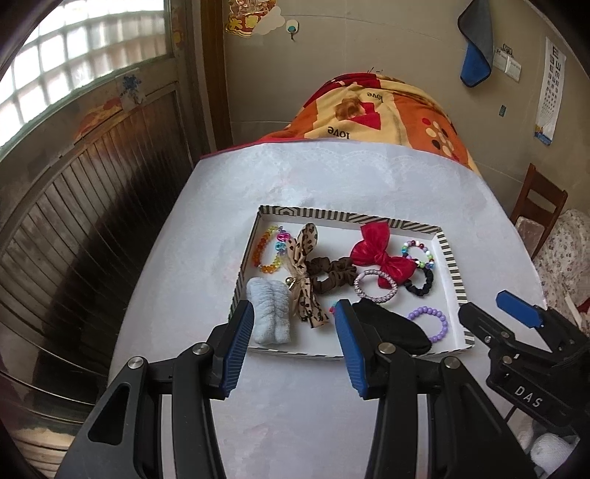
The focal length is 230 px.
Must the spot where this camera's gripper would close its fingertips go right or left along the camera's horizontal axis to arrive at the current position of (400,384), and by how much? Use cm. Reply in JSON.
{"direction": "right", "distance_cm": 3.4}

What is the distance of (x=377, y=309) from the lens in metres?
0.253

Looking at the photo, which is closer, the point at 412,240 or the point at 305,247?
the point at 305,247

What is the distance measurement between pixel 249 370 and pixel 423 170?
19.72 inches

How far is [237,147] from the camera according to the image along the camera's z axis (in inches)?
18.13

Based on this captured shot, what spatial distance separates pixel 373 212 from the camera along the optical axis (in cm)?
39.8

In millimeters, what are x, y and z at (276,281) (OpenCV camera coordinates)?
(-24, 43, 280)

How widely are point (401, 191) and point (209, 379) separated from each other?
45.0cm

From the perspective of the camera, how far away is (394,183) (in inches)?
16.29

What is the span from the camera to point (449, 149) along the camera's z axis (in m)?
0.469

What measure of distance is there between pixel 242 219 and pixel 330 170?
194 millimetres

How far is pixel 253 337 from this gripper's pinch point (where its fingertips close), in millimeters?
140

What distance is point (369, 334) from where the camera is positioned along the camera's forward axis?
8.6 centimetres

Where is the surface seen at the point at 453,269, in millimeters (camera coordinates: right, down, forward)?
(257, 36, 303)

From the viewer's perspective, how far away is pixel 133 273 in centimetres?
41.6

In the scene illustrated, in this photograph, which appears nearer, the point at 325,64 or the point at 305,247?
the point at 305,247

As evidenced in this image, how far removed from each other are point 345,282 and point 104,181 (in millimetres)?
457

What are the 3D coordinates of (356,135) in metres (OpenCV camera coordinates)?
(0.140, -0.254, 0.460)

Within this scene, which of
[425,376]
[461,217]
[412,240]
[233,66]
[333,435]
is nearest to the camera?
[425,376]

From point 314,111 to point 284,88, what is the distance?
0.184 metres

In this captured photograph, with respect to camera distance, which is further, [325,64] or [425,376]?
[325,64]

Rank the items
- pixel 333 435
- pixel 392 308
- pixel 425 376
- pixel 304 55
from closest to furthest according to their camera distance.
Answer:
1. pixel 425 376
2. pixel 333 435
3. pixel 392 308
4. pixel 304 55

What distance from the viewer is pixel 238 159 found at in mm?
446

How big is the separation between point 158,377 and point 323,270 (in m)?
0.267

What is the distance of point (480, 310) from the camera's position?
0.117 m

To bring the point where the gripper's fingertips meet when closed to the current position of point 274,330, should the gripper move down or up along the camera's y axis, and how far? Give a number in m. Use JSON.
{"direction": "down", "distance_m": 0.058}

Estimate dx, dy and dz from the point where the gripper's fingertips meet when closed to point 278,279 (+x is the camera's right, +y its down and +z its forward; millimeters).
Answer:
(-23, 11, 186)
